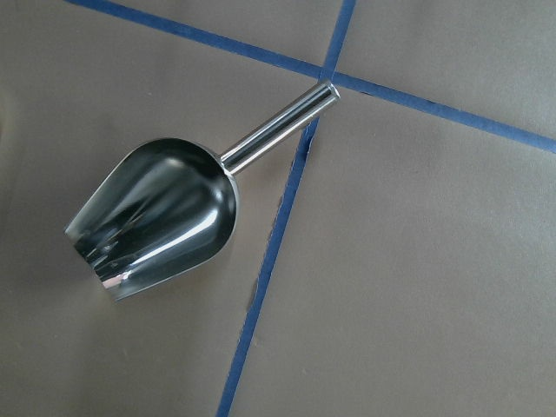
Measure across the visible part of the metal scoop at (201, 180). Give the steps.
True size ~ 22.9 cm
Edge pixels: (92, 266), (329, 82)
Size in the image = sqrt((329 - 92)**2 + (266 - 82)**2) = 300 px
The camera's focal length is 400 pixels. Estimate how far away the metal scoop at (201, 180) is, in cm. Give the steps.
Depth = focal length * true size / size in the image = 400 * 22.9 / 300 = 30.5 cm
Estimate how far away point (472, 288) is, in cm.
34.0
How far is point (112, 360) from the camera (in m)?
0.341
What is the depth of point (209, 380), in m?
0.343
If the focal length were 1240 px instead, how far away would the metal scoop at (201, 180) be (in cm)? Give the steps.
Depth = focal length * true size / size in the image = 1240 * 22.9 / 300 = 94.7 cm
